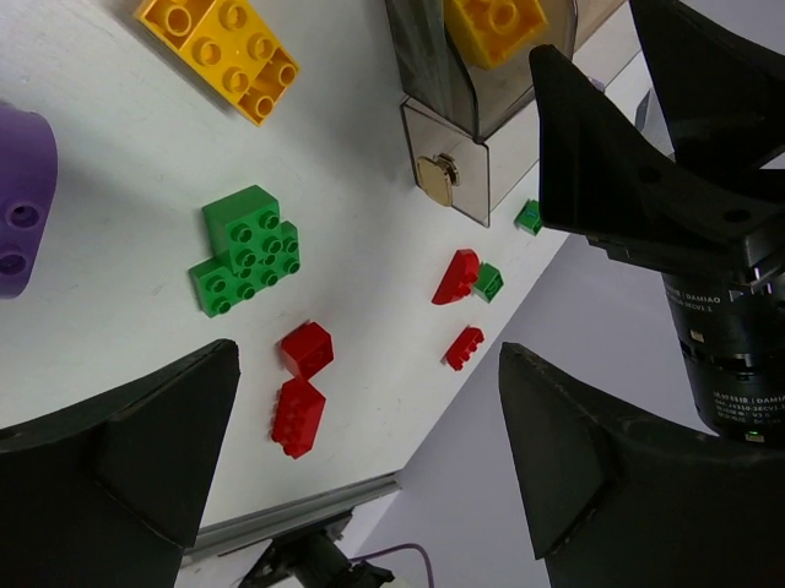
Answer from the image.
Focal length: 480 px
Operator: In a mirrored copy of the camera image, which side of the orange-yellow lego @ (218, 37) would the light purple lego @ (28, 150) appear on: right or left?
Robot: Right.
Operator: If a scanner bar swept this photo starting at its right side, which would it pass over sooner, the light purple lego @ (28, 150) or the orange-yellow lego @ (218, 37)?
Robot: The orange-yellow lego.
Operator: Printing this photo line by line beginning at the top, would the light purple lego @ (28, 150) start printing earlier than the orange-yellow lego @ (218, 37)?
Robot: No.
